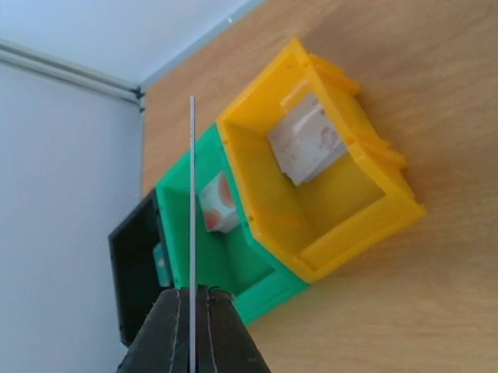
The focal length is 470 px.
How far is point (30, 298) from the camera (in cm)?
65.9
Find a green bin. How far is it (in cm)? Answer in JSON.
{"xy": [232, 261], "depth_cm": 52.7}
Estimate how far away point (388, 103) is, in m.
0.415
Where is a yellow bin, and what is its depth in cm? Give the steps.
Location: (315, 225)
Opposite edges: (255, 81), (362, 251)
Size in the image = sqrt((362 - 255)^2 + (251 - 81)^2) = 201 px
Real size: about 17.9 cm
Depth = focal length * real size / size in the image = 470 * 17.9 / 201 = 41.9 cm
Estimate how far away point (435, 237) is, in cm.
35.6
